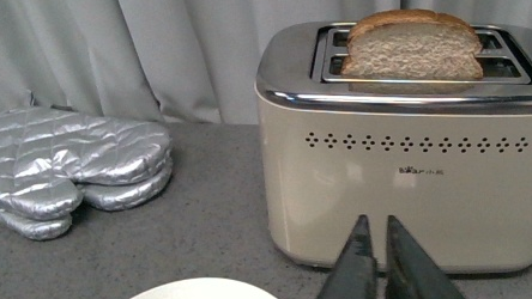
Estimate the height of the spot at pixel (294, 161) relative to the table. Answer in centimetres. roughly 12.5 cm
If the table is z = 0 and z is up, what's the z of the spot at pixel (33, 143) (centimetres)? roughly 3.8 cm
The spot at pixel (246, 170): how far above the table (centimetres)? roughly 0.0 cm
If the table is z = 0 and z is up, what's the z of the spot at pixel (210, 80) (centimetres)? roughly 5.7 cm
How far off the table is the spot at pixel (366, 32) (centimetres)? roughly 21.0 cm
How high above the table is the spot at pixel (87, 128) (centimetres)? roughly 4.0 cm
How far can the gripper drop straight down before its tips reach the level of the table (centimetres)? roughly 26.5 cm
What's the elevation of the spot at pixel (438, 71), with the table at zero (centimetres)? roughly 18.5 cm
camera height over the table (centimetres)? roughly 33.6 cm
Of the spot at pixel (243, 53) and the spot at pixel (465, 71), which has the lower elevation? the spot at pixel (243, 53)
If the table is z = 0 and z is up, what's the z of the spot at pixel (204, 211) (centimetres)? roughly 0.0 cm
